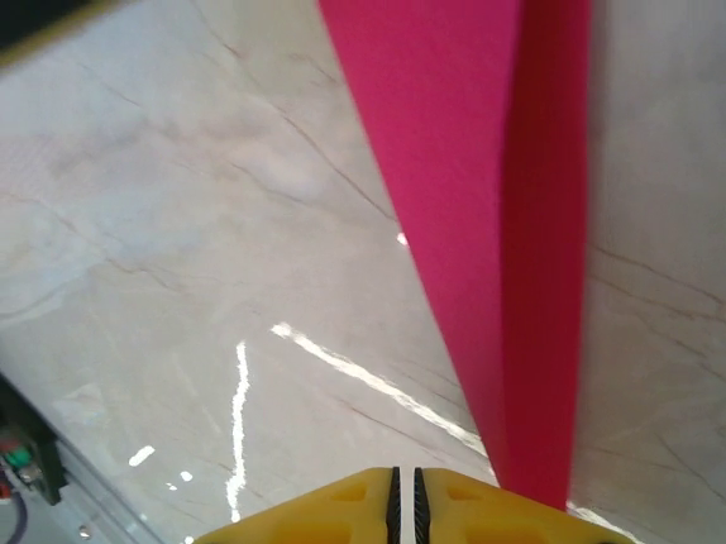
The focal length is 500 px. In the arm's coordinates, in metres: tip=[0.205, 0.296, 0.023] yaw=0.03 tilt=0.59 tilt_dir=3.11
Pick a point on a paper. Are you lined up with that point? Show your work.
Paper: pixel (506, 190)
Spot straight below the gripper: (447, 446)
Gap right in the picture ~ 0.011 m
Gap up in the picture ~ 0.055 m
Picture right, in the arm's axes = (cos(yaw), sin(yaw)) = (cos(0.03), sin(0.03)) = (1.000, 0.030)
Picture up, in the arm's axes = (-sin(yaw), cos(yaw)) = (-0.030, 1.000)
Move = gap right * picture right + gap up * picture up = 0.011 * (1.000, 0.030) + 0.055 * (-0.030, 1.000) = (0.009, 0.055) m
Target = tip + move = (0.205, 0.296) + (0.009, 0.055) = (0.214, 0.351) m
Length of the move = sqrt(0.009**2 + 0.055**2) = 0.056 m
Lined up (within 0.02 m)? 0.056 >= 0.02, so no
